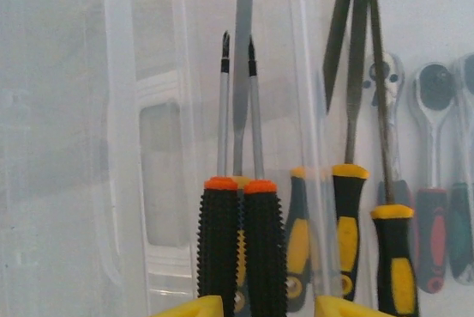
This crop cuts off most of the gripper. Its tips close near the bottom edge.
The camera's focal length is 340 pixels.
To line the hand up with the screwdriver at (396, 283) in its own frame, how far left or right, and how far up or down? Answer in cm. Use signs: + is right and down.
(5.3, 2.4)
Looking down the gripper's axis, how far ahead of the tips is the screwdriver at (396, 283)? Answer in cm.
3.9
